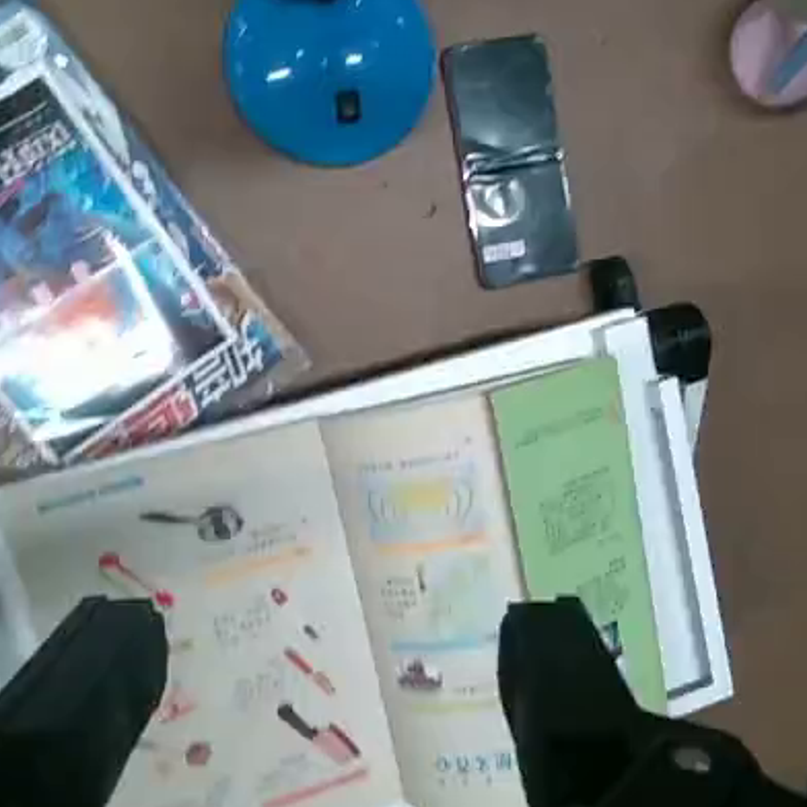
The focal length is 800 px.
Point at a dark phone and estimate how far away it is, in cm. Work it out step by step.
Location: (495, 79)
Opposite edges: (490, 39), (531, 278)
Span in the image = √((531 - 490)² + (278 - 39)²) = 242 px
Physical span ≈ 16.7 cm
Depth = focal length × physical span / span in the image = 800 × 16.7 / 242 = 55.2 cm
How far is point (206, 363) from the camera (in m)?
0.529
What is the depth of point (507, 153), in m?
0.556
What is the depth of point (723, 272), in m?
0.606
